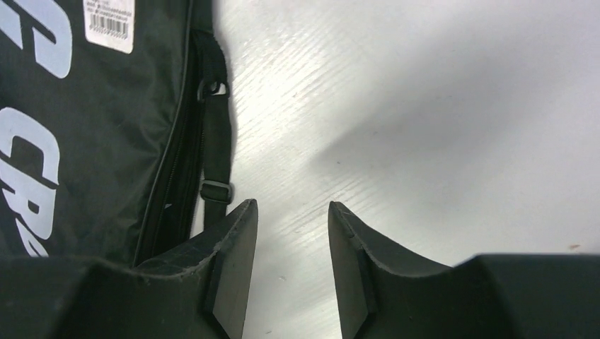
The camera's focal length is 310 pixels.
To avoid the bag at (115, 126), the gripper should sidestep right.
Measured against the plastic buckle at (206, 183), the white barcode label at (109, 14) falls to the left in the image.
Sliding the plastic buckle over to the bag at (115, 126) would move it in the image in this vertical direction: up.
